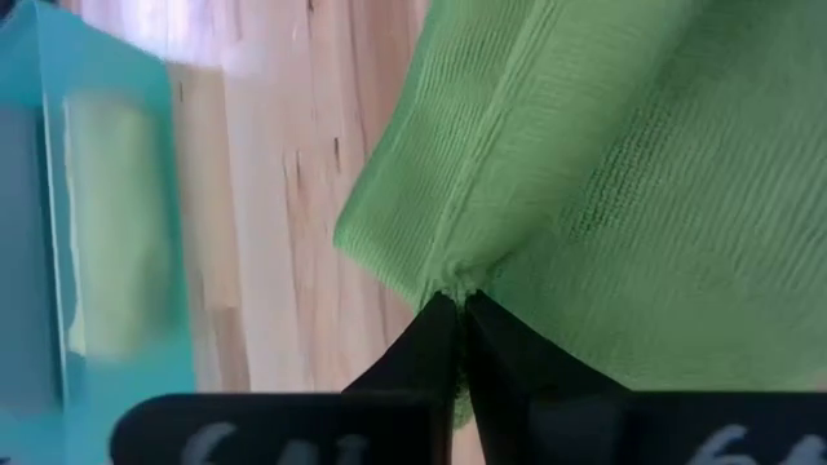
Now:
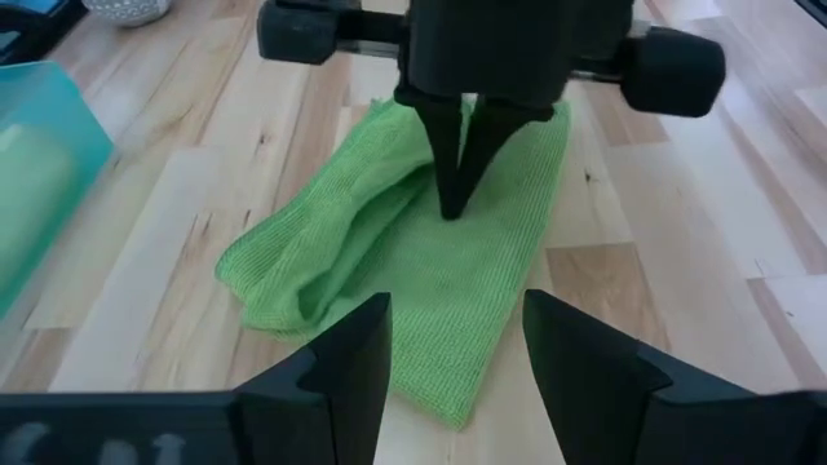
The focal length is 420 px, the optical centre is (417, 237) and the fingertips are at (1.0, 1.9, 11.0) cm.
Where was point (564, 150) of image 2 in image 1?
out of view
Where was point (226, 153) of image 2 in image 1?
[277, 42]
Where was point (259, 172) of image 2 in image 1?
[325, 72]
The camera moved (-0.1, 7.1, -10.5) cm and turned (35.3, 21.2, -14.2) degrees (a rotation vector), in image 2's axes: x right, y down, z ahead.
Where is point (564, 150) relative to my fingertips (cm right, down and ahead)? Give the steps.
Match in image 1: out of view, so can't triangulate
Estimated depth ~ 25.2 cm
Right of the camera = (x - centre x) * depth / focal length = (564 - 417) * 25.2 / 420 = 8.8 cm
Down from the camera = (y - centre y) * depth / focal length = (150 - 237) * 25.2 / 420 = -5.2 cm
Offset = (right, down, depth) - fingertips = (8.8, -5.2, 25.2) - (1.0, 1.9, 11.0) = (7.8, -7.1, 14.2) cm
If I closed now, would that point be between the fingertips? no
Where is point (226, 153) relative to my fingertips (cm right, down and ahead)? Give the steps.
Match in image 1: (277, 42)
Lens distortion: small
Without the rotation = (277, 42) rotated by (-35.3, -21.2, 14.2) degrees = (126, 253)
Shift in x = 126 - 226 = -100 px
Pixels from centre = 126 - 417 = -291 px
Depth = (focal length * move right - pixels from centre * move ahead) / shift = (420 * (-0.1) - (-291) * (-10.5)) / (-100) = (-42 - 3055.5) / (-100) = -3097.5 / (-100) = 31.0 cm
Right of the camera = (x - centre x) * depth / focal length = (226 - 417) * 31.0 / 420 = -14.1 cm
Down from the camera = (y - centre y) * depth / focal length = (153 - 237) * 31.0 / 420 = -6.2 cm
Offset = (right, down, depth) - fingertips = (-14.1, -6.2, 31.0) - (1.0, 1.9, 11.0) = (-15.1, -8.1, 20.0) cm
If I closed now, would that point be between the fingertips? no
